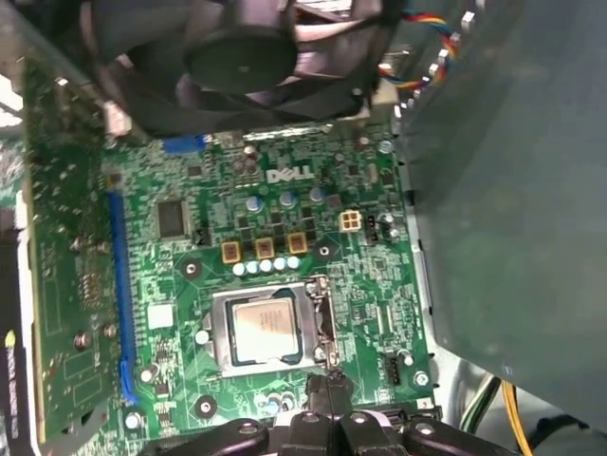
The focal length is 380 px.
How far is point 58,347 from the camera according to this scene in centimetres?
14.3

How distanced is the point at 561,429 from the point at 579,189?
189 mm

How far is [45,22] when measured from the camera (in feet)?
0.29

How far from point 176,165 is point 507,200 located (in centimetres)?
16.9

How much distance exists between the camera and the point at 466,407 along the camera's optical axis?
21.2cm

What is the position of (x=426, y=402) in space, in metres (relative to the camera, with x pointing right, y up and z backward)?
(0.068, -0.094, -0.206)

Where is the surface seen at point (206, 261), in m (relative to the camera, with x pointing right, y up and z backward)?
(-0.055, -0.016, -0.210)

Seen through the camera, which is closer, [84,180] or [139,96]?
[139,96]

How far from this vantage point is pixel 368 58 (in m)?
0.13

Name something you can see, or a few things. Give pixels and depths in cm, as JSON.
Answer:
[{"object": "cpu", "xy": [264, 332], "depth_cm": 20.1}, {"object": "motherboard", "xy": [285, 247], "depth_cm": 21.0}]

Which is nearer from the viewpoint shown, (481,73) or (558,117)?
(558,117)

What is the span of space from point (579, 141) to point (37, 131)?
7.33 inches

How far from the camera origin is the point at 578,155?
0.10 metres

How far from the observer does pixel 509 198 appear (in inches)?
5.06

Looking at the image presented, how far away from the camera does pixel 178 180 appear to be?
214mm

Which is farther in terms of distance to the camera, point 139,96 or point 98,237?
point 98,237

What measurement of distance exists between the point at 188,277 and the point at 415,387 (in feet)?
0.46

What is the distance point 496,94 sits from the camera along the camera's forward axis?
0.13 metres
